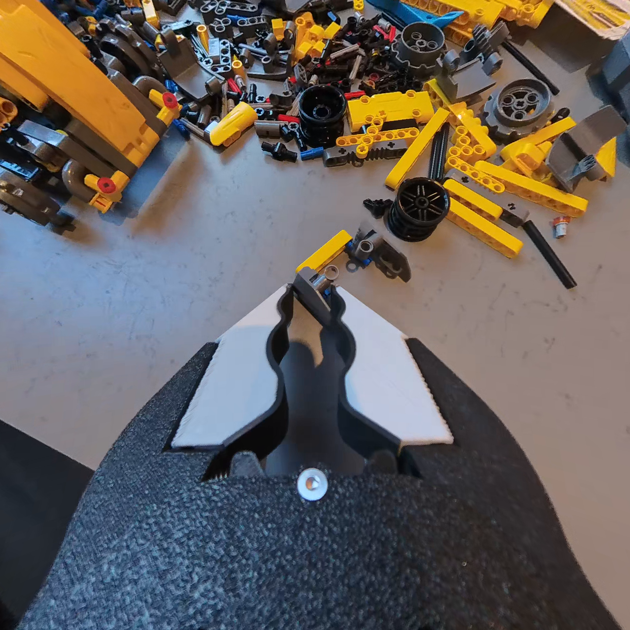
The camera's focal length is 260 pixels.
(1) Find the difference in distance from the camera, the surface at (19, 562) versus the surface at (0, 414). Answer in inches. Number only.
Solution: 1.7
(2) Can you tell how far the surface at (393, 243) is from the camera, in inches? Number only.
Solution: 6.5
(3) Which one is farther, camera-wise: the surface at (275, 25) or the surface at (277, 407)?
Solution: surface at (275, 25)
